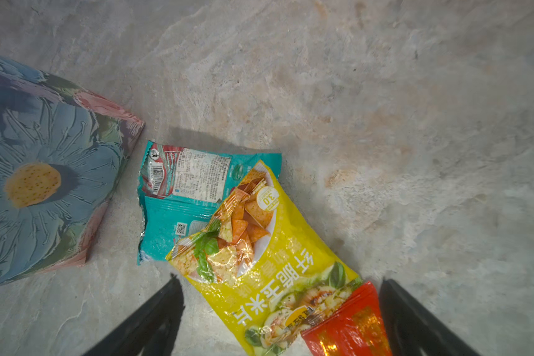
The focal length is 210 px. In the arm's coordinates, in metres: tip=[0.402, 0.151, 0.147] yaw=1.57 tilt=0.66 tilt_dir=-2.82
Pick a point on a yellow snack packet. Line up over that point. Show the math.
Yellow snack packet: pixel (272, 280)
Spot straight below the gripper: (305, 249)
Offset right in the image ≈ -0.029 m
Offset up in the image ≈ -0.025 m
Image right, in the arm's axes = (cos(yaw), sin(yaw)) = (cos(1.57), sin(1.57)) = (0.001, 1.000)
Image up, in the arm's axes = (-sin(yaw), cos(yaw)) = (-1.000, 0.001)
Move = offset right × image right + offset up × image up = -0.029 × (0.001, 1.000) + (-0.025) × (-1.000, 0.001) = (0.025, -0.029) m
New position = tip + move = (0.402, 0.151) + (0.025, -0.029) = (0.427, 0.122) m
Distance to move = √(0.025² + (-0.029)²) = 0.038 m
Lined up already (within 0.02 m)? 0.038 ≥ 0.02, so no
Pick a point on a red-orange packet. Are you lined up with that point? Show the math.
Red-orange packet: pixel (350, 335)
Spot straight below the gripper: (305, 249)
Offset right in the image ≈ 0.038 m
Offset up in the image ≈ -0.076 m
Image right, in the arm's axes = (cos(yaw), sin(yaw)) = (cos(1.57), sin(1.57)) = (0.001, 1.000)
Image up, in the arm's axes = (-sin(yaw), cos(yaw)) = (-1.000, 0.001)
Move = offset right × image right + offset up × image up = 0.038 × (0.001, 1.000) + (-0.076) × (-1.000, 0.001) = (0.076, 0.038) m
New position = tip + move = (0.402, 0.151) + (0.076, 0.038) = (0.478, 0.189) m
Distance to move = √(0.076² + 0.038²) = 0.085 m
Lined up (within 0.02 m)? 0.085 ≥ 0.02, so no
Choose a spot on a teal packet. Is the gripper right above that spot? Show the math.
Teal packet: pixel (187, 179)
Spot straight below the gripper: (305, 249)
Offset right in the image ≈ -0.128 m
Offset up in the image ≈ 0.064 m
Image right, in the arm's axes = (cos(yaw), sin(yaw)) = (cos(1.57), sin(1.57)) = (0.001, 1.000)
Image up, in the arm's axes = (-sin(yaw), cos(yaw)) = (-1.000, 0.001)
Move = offset right × image right + offset up × image up = -0.128 × (0.001, 1.000) + 0.064 × (-1.000, 0.001) = (-0.064, -0.128) m
New position = tip + move = (0.402, 0.151) + (-0.064, -0.128) = (0.338, 0.023) m
Distance to move = √((-0.064)² + (-0.128)²) = 0.143 m
Lined up (within 0.02 m)? 0.143 ≥ 0.02, so no
